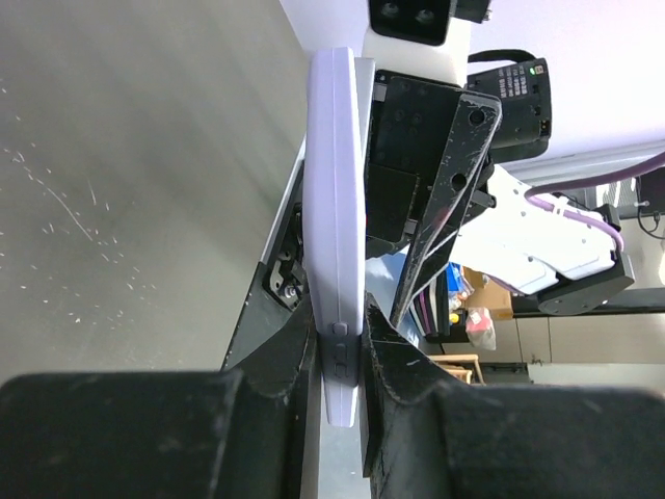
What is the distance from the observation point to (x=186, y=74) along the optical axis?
349 mm

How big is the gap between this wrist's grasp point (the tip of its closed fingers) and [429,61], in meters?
0.143

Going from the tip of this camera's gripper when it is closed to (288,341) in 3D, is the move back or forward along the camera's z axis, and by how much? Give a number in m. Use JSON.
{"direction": "back", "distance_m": 0.053}

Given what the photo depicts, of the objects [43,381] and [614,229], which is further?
[614,229]

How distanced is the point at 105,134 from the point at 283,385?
10.69 inches

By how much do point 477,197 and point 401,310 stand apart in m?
0.194

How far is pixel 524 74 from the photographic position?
0.889 ft

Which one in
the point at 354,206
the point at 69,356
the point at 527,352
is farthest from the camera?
the point at 527,352

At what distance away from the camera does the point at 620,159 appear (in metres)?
0.675

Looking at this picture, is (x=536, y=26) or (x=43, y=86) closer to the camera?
(x=43, y=86)

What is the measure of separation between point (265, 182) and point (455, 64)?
0.275 m

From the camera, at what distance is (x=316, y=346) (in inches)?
3.94

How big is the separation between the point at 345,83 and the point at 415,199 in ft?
0.494

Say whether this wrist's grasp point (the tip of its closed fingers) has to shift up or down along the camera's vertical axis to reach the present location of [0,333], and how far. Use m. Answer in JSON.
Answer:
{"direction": "down", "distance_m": 0.024}

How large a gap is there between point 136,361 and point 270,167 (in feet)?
0.840

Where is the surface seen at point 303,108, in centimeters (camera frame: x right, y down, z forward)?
(-4.6, -19.3, 55.3)

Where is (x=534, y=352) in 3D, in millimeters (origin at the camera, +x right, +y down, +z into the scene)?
(2074, 1082, 4250)

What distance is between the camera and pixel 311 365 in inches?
3.38

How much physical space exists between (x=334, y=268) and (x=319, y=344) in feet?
0.105

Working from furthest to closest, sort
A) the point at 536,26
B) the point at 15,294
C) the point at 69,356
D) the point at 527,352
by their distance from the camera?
1. the point at 527,352
2. the point at 536,26
3. the point at 69,356
4. the point at 15,294

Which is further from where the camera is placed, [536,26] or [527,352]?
[527,352]

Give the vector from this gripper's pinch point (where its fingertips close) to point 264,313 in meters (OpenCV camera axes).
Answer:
(-0.076, 0.045, 0.267)

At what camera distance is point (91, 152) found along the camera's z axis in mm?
263

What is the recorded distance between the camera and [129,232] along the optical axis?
28.2 centimetres

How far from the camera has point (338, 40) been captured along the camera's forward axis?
2.002ft

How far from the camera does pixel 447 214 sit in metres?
0.210

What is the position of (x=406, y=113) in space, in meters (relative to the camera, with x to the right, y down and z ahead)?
(0.037, -0.074, 0.220)
